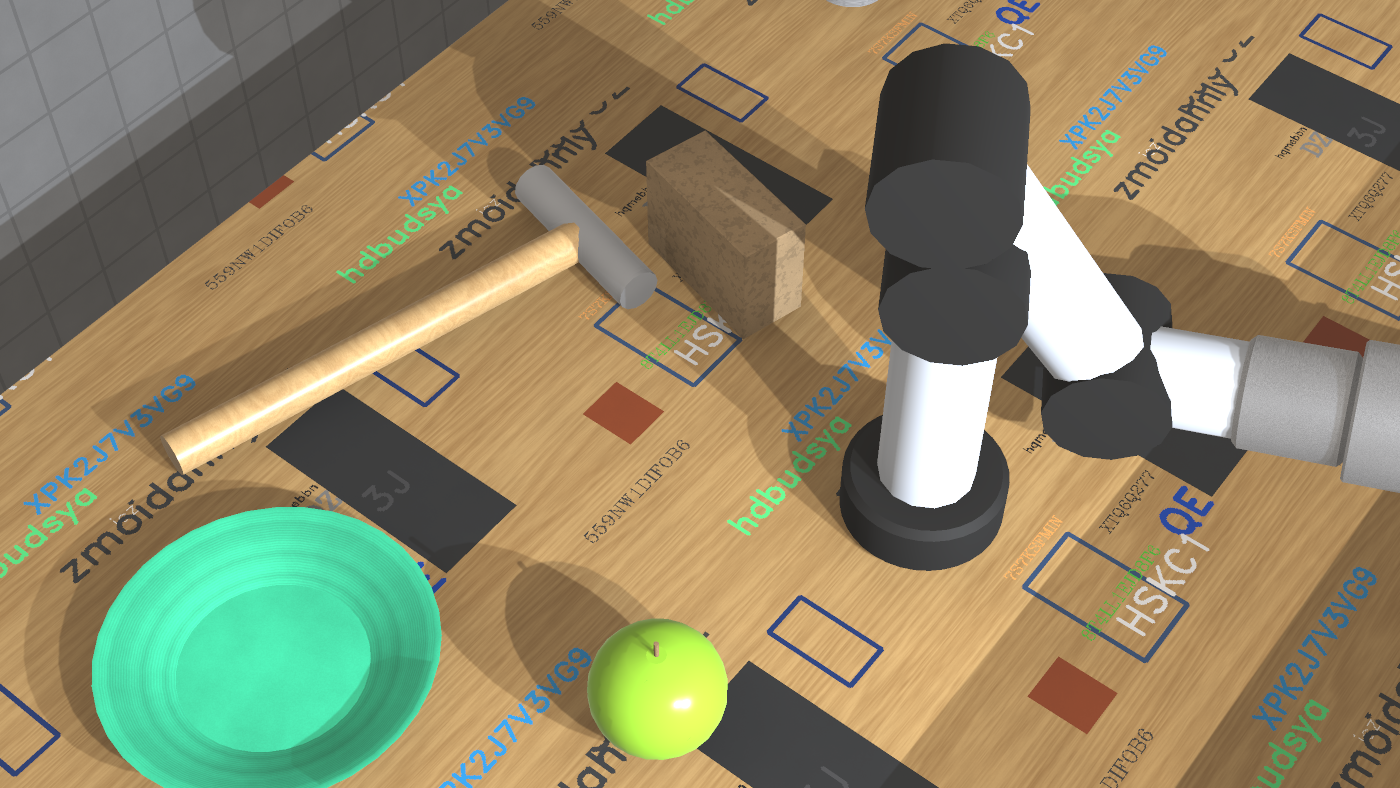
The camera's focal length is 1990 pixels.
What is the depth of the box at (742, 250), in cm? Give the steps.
Physical span ≈ 12.0 cm
Edge pixels: (652, 158), (798, 306)
Span in the image = √((798 − 652)² + (306 − 158)²) = 208 px
Distance = focal length × physical span / span in the image = 1990 × 12.0 / 208 = 114.8 cm
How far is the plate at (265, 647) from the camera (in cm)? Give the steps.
Physical span ≈ 17.3 cm
Edge pixels: (95, 647), (440, 647)
Span in the image = 440 − 95 = 345 px
Distance = focal length × physical span / span in the image = 1990 × 17.3 / 345 = 99.8 cm
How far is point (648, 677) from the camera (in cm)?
93.9
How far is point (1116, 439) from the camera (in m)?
1.046
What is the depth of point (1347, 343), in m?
1.150
